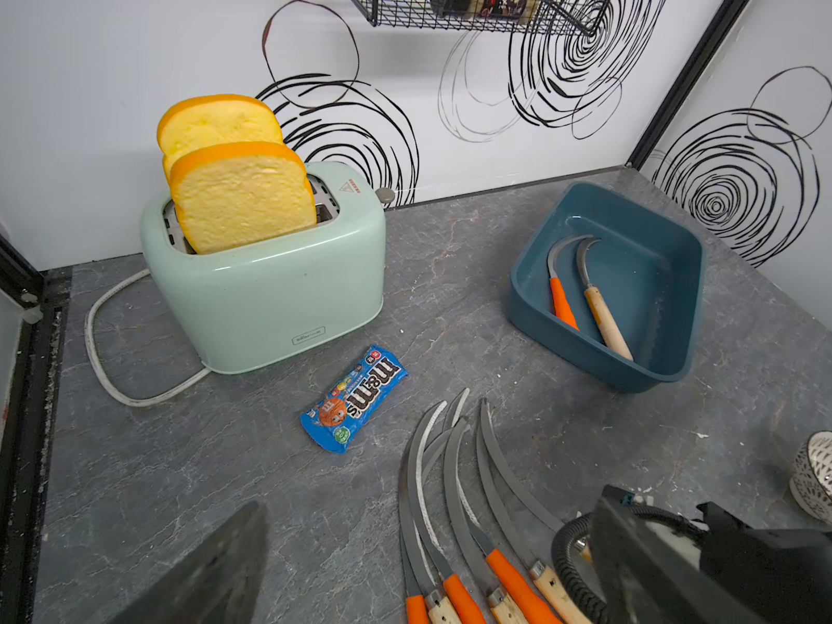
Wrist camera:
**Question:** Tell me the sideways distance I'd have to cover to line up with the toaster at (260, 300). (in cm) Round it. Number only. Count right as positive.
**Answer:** -16

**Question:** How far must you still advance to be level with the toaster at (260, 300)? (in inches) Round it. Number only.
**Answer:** 9

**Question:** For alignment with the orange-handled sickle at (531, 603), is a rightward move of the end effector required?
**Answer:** yes

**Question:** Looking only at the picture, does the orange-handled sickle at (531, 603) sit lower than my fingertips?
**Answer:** yes

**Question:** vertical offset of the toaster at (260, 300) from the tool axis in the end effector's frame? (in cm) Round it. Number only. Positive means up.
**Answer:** -5

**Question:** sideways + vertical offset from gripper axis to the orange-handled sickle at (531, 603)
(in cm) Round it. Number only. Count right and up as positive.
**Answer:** (9, -27)

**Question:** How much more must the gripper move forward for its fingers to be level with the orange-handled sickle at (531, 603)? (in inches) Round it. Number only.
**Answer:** 4

